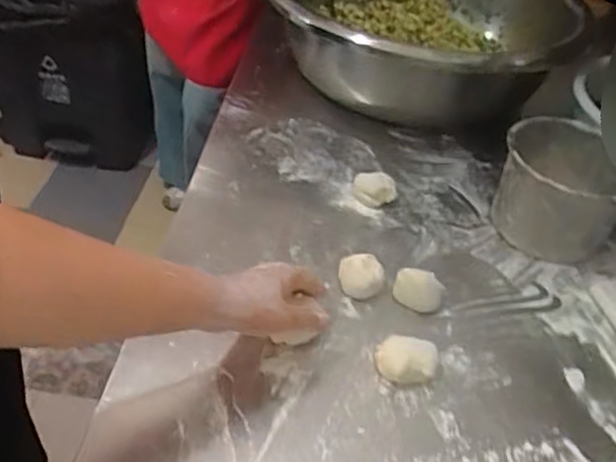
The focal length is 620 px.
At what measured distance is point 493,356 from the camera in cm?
60.5

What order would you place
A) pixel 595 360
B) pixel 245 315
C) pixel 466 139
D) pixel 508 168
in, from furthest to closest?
pixel 466 139
pixel 508 168
pixel 595 360
pixel 245 315

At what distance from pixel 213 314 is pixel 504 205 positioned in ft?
1.319

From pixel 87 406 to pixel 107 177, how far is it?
790 millimetres

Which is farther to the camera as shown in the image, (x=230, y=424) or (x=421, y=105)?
(x=421, y=105)

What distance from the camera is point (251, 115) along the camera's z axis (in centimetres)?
90.3

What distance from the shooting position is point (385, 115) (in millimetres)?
947

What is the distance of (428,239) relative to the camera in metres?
0.718

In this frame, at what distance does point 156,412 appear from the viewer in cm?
52.4

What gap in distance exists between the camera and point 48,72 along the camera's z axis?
1750 millimetres

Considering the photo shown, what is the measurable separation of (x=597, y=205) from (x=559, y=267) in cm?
9.0

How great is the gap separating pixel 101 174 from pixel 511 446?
1.677 meters

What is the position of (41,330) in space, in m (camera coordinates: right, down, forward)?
(-0.171, 0.064, 0.397)

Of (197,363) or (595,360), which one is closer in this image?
(197,363)

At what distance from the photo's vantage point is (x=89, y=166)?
193.0cm

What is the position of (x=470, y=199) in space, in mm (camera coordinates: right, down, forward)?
(205, -40, 783)

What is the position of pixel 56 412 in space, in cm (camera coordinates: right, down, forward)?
(-55.7, 40.2, 137.1)

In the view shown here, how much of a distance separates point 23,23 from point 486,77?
1308mm

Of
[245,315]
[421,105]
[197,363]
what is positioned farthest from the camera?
[421,105]

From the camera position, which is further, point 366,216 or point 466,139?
point 466,139

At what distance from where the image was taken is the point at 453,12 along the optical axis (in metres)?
1.141

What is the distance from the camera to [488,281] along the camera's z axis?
2.238 feet

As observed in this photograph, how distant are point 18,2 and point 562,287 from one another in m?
1.590
